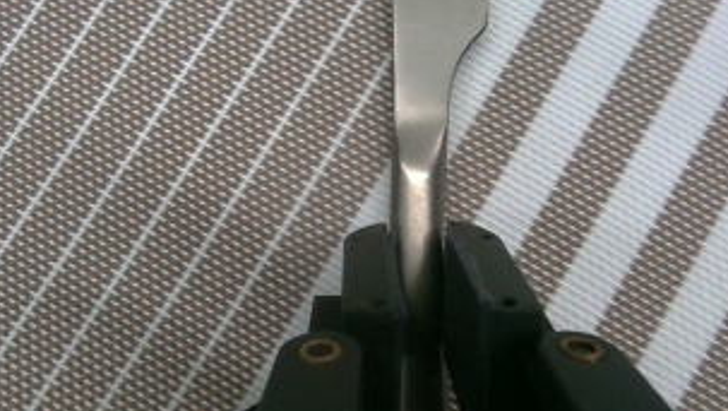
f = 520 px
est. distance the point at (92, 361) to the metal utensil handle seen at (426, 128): 86 mm.
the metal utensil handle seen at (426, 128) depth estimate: 95 mm.
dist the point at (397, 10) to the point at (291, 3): 33 mm.
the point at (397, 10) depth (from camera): 100 mm.
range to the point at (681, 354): 108 mm.
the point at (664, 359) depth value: 108 mm.
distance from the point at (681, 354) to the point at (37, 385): 138 mm.
